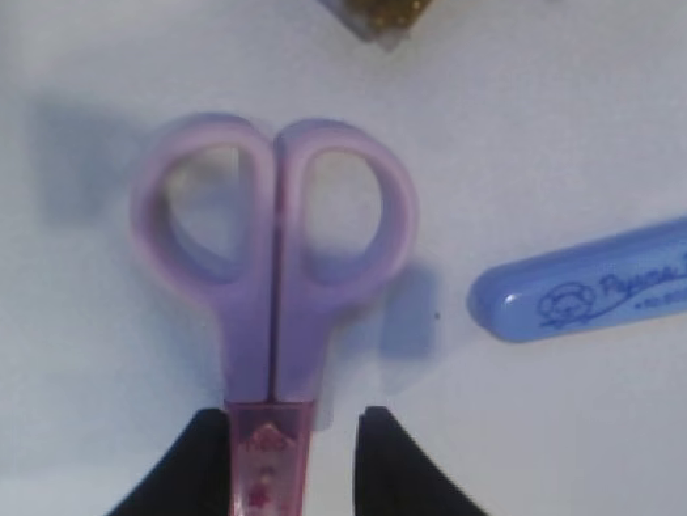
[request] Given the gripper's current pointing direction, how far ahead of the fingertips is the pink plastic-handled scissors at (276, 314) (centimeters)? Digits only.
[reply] 1.6
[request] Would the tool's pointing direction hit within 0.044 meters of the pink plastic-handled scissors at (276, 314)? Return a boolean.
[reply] True
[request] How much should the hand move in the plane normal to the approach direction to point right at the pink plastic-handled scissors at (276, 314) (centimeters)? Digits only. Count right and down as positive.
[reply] (-0.4, -2.5)
